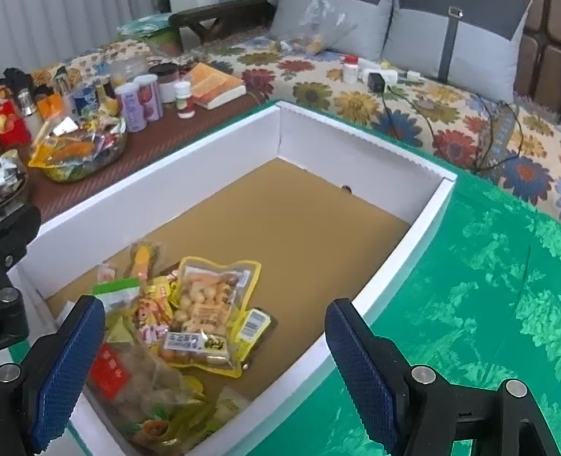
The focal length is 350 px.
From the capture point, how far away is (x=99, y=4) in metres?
2.172

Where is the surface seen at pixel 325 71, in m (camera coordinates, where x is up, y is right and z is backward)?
(0.538, 0.174, -1.150)

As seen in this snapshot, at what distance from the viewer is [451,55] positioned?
1070mm

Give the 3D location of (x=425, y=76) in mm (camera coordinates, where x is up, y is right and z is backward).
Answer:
(546, 571, -1170)

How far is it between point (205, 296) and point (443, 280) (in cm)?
30.1

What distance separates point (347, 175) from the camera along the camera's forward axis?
0.533 metres

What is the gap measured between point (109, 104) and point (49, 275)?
659 millimetres

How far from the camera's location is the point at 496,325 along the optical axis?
37.8 cm

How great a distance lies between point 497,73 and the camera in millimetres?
1010

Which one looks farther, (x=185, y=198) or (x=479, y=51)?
(x=479, y=51)

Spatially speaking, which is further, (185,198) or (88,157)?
(88,157)

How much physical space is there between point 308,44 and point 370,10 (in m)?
0.302

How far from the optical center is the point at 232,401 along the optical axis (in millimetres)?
285

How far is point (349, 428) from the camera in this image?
0.297 metres

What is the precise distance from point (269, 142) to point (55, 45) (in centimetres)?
261.4

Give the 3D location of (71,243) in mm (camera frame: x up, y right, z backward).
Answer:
(-21, -242, -362)

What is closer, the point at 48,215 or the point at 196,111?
the point at 48,215

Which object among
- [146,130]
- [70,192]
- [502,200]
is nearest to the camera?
[502,200]

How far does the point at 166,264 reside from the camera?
0.426 m

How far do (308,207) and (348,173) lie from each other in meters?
0.083

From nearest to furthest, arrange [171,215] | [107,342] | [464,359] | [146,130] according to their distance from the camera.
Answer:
[107,342] < [464,359] < [171,215] < [146,130]

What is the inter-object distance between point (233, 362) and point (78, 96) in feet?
2.811

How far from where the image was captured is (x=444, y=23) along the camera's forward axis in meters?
1.035
